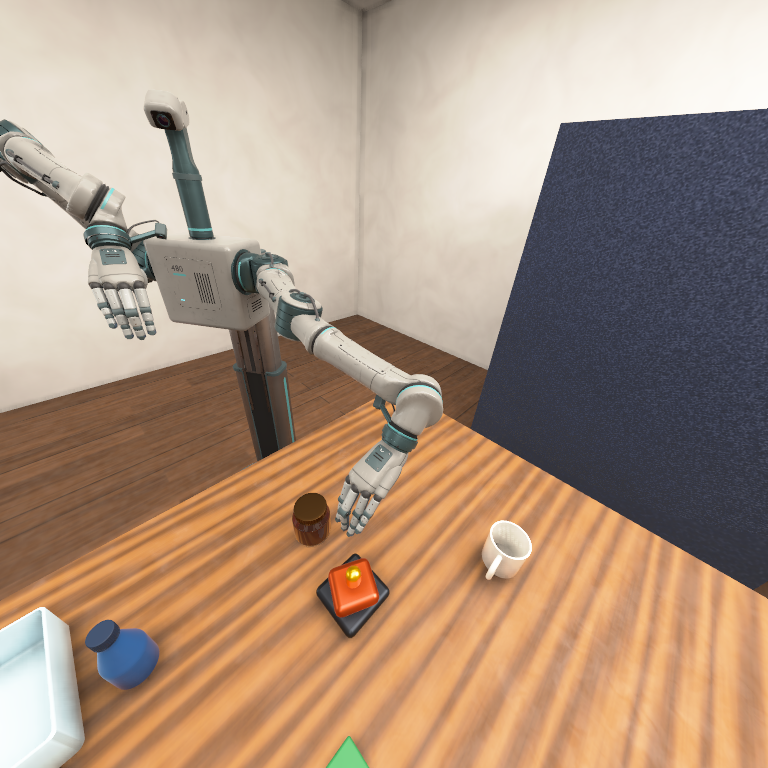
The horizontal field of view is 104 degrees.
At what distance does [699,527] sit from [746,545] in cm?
14.2

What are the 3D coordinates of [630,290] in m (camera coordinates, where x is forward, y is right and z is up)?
(1.240, 1.031, 0.391)

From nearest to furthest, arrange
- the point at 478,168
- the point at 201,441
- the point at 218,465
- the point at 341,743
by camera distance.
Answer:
the point at 341,743 → the point at 218,465 → the point at 201,441 → the point at 478,168

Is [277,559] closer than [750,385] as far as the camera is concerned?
Yes

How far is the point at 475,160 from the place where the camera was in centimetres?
235.6

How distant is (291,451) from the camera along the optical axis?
2.967ft

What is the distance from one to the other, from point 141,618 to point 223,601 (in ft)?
0.45

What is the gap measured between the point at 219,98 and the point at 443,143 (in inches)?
67.62

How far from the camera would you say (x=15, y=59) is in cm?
152.2

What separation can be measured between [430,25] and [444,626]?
359.7cm

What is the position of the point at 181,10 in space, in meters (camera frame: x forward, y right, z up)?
(1.843, -1.259, 2.322)

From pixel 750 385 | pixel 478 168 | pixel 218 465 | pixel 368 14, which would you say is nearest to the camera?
pixel 750 385

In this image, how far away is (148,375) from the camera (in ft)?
8.18

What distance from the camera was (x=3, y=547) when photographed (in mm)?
1308

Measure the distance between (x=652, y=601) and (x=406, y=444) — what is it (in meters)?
0.65

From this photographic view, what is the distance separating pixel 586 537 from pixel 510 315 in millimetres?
1184

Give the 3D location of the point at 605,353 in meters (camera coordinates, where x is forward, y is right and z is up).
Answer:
(1.380, 1.031, 0.142)

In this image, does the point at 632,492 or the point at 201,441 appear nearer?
the point at 632,492

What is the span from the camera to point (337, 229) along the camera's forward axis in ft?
10.71

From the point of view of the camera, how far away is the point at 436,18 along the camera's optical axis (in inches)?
86.62

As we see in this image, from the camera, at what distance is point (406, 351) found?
3.18 metres

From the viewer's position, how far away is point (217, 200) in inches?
93.67

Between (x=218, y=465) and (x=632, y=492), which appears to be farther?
(x=218, y=465)
